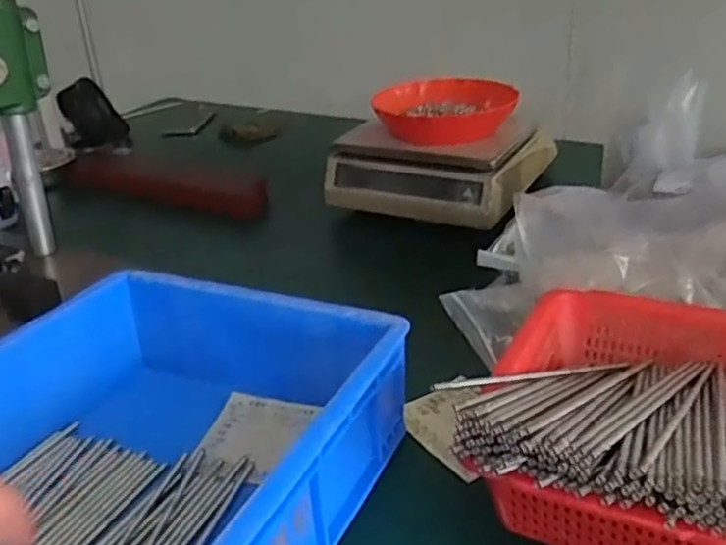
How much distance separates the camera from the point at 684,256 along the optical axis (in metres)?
0.62

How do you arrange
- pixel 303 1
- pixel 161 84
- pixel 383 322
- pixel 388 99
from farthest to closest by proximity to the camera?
pixel 161 84, pixel 303 1, pixel 388 99, pixel 383 322

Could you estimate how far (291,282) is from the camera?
1037mm

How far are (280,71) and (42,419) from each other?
5.965 ft

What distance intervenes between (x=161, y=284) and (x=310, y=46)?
1.71 meters

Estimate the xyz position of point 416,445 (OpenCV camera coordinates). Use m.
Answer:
(0.044, 0.144, 0.584)

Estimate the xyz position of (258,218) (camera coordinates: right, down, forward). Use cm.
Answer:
(-16.0, -8.3, 107.1)

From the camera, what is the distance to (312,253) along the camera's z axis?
101.7 cm

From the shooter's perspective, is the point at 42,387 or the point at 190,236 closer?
the point at 42,387

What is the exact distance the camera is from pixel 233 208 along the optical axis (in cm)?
108.1

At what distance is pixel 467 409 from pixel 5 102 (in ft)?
2.19

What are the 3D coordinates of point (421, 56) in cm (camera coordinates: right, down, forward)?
(16.9, -62.6, 202.9)

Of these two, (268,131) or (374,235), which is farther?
(268,131)

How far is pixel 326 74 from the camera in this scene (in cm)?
222.4

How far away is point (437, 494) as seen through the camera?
54.1cm

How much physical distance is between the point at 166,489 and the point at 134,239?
2.293 ft

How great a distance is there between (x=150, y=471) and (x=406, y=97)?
67.4cm

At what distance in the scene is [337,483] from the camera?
493mm

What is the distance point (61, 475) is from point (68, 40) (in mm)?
2133

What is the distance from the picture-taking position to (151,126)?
1.49 m

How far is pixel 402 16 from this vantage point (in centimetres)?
202.4

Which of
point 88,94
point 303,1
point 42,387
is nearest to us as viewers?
point 42,387

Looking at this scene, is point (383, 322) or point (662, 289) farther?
point (662, 289)
